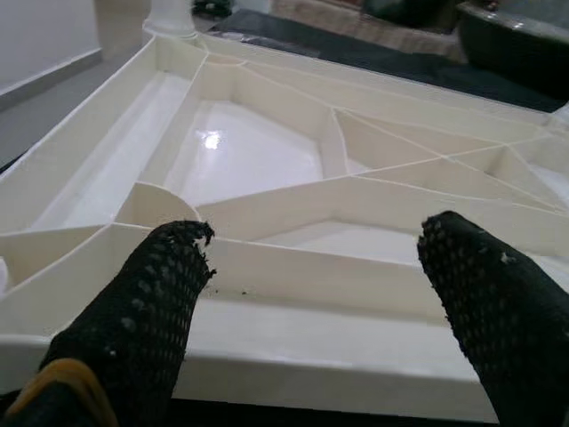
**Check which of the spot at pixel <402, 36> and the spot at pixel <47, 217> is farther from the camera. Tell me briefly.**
Probably the spot at pixel <402, 36>.

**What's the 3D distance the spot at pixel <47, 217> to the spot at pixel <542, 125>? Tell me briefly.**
Roughly 40.4 cm.

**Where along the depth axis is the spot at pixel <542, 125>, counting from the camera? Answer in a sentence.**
I'd say 34.2 cm.

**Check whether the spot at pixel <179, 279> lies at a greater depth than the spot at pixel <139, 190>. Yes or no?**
No

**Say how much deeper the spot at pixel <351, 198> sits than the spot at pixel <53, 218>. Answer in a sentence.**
It's 3.5 cm farther away.

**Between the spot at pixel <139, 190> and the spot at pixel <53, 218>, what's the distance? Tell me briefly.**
4.3 cm or so.

